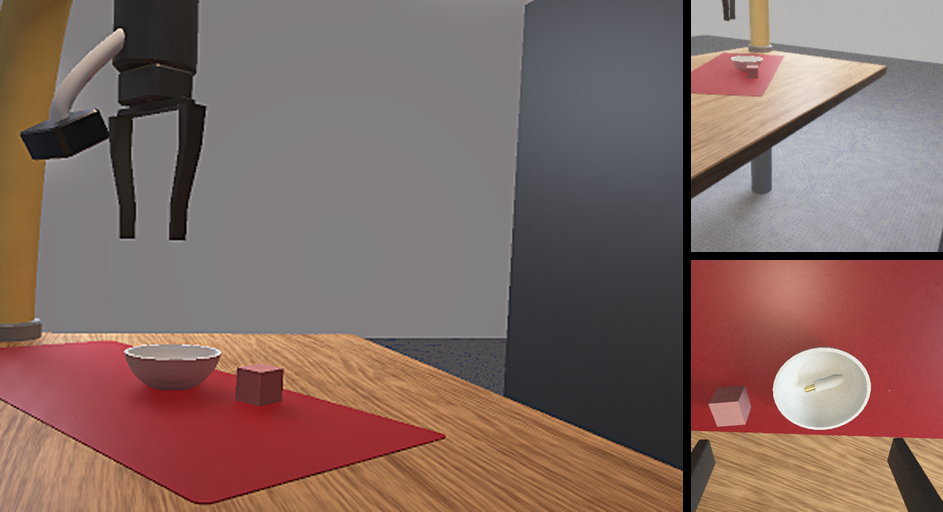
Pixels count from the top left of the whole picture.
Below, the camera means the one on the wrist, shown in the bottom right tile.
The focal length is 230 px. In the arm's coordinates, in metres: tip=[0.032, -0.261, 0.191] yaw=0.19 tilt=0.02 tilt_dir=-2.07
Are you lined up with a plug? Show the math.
Plug: pixel (825, 383)
Spot straight below the gripper: (803, 352)
Gap right in the picture ~ 0.020 m
Gap up in the picture ~ -0.038 m
Picture right, in the arm's axes = (cos(yaw), sin(yaw)) = (cos(0.19), sin(0.19)) = (0.982, 0.189)
Picture up, in the arm's axes = (-sin(yaw), cos(yaw)) = (-0.189, 0.982)
Move = gap right * picture right + gap up * picture up = 0.020 * (0.982, 0.189) + (-0.038) * (-0.189, 0.982) = (0.027, -0.034) m
Target = tip + move = (0.032, -0.261) + (0.027, -0.034) = (0.059, -0.295) m
Length of the move = sqrt(0.027**2 + (-0.034)**2) = 0.043 m
Lined up (within 0.02 m)? 0.043 >= 0.02, so no
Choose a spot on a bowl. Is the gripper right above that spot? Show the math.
Bowl: pixel (826, 402)
Spot straight below the gripper: (803, 352)
Gap right in the picture ~ 0.023 m
Gap up in the picture ~ -0.065 m
Picture right, in the arm's axes = (cos(yaw), sin(yaw)) = (cos(0.19), sin(0.19)) = (0.982, 0.189)
Picture up, in the arm's axes = (-sin(yaw), cos(yaw)) = (-0.189, 0.982)
Move = gap right * picture right + gap up * picture up = 0.023 * (0.982, 0.189) + (-0.065) * (-0.189, 0.982) = (0.035, -0.059) m
Target = tip + move = (0.032, -0.261) + (0.035, -0.059) = (0.067, -0.320) m
Length of the move = sqrt(0.035**2 + (-0.059)**2) = 0.069 m
Lined up (within 0.02 m)? 0.069 >= 0.02, so no
